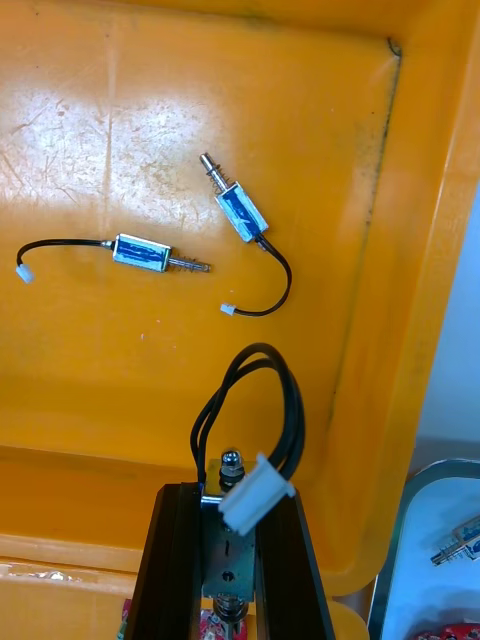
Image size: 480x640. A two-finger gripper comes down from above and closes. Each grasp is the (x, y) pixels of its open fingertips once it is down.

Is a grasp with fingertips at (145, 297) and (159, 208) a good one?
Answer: Yes

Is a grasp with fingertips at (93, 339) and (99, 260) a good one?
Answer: No

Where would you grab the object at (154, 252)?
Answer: [[157, 288], [172, 225]]

